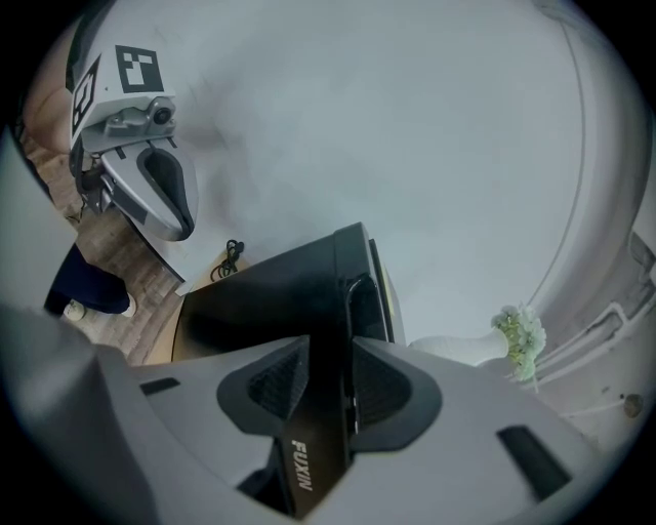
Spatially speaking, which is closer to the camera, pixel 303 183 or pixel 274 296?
pixel 274 296

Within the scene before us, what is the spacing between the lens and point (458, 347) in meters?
0.22

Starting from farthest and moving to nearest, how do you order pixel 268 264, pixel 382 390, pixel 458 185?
1. pixel 458 185
2. pixel 268 264
3. pixel 382 390

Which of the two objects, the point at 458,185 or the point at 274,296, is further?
the point at 458,185

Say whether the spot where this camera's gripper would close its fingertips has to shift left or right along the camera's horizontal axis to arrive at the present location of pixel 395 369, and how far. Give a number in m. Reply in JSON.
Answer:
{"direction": "right", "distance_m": 0.038}

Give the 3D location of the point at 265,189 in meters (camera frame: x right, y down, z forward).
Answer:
(-0.181, -0.204, 0.394)

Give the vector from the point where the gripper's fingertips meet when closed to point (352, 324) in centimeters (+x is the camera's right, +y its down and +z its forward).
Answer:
(2.4, -0.4, 0.8)

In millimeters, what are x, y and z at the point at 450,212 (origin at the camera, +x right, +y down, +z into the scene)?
(342, -140, 367)

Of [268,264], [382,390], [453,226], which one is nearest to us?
[382,390]

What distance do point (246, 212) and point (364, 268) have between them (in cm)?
46.7

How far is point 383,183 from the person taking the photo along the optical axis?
350mm

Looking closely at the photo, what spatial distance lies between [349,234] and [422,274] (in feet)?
1.68

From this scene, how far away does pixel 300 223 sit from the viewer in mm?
455

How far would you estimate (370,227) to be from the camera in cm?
43.6

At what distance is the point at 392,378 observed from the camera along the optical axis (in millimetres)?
62

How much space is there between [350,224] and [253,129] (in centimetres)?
35.9

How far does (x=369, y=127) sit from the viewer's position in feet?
0.89

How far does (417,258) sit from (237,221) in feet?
2.06

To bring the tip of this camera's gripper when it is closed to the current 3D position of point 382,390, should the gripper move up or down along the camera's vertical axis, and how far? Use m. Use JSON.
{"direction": "down", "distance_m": 0.017}

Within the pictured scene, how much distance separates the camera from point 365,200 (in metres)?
0.39

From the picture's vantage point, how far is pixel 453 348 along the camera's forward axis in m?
0.22

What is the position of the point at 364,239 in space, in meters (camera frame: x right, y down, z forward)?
(0.030, -0.020, 0.136)

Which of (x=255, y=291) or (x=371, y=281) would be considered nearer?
(x=371, y=281)

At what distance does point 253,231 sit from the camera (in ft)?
1.62

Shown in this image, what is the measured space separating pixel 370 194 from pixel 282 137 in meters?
0.26

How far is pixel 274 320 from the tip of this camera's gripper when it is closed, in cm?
5.5

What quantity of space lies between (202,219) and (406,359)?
0.70 meters
